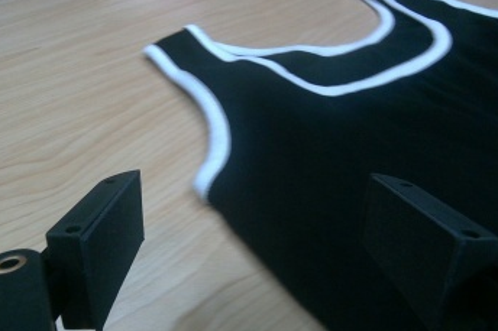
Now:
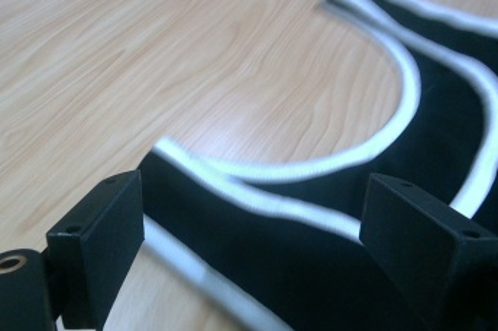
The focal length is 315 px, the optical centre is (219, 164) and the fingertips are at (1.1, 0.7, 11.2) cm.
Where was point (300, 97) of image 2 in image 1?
[295, 28]
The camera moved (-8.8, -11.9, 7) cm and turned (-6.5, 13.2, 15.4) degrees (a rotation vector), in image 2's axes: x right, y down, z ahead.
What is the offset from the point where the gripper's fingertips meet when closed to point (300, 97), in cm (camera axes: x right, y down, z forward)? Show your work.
Match in image 1: (295, 28)
Lens distortion: small
Without the rotation = (295, 28) rotated by (6.5, -13.2, -15.4) degrees = (179, -20)
Parallax in x = 179 − 300 = -121 px
Pixels from centre = 179 − 219 = -40 px
Depth = (focal length × move right − pixels from centre × move ahead) ÷ parallax = (315 × (-8.8) − (-40) × 7) ÷ (-121) = (-2772 − (-280)) ÷ (-121) = -2492 ÷ (-121) = 20.6 cm
Right of the camera = (x − centre x) × depth ÷ focal length = (300 − 219) × 20.6 ÷ 315 = 5.3 cm
Down from the camera = (y − centre y) × depth ÷ focal length = (97 − 164) × 20.6 ÷ 315 = -4.4 cm
From the fingertips = (right, down, depth) − fingertips = (5.3, -4.4, 20.6) − (1.1, 0.7, 11.2) = (4.2, -5.1, 9.4) cm
Would closing now pinch that exact spot? no
